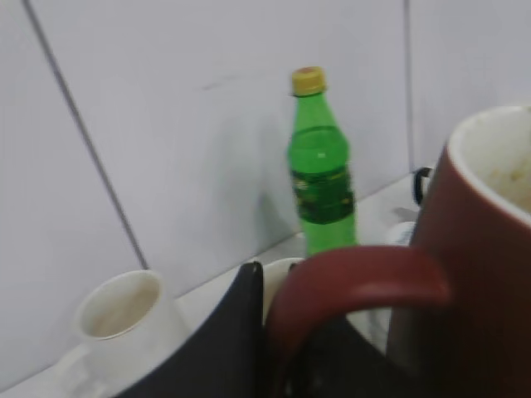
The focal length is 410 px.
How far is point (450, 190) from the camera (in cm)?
7.5
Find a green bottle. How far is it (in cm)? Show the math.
Position in the image: (318, 151)
Endpoints: (290, 164), (349, 154)
Span in pixels = √((349 − 290)² + (164 − 154)²) = 60 px
True span ≈ 5.6 cm
Depth = focal length × true span ÷ span in pixels = 410 × 5.6 ÷ 60 = 38.3 cm
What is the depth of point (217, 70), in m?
0.419
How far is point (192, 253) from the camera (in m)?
0.482
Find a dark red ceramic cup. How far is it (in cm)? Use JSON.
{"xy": [456, 288], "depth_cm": 7.3}
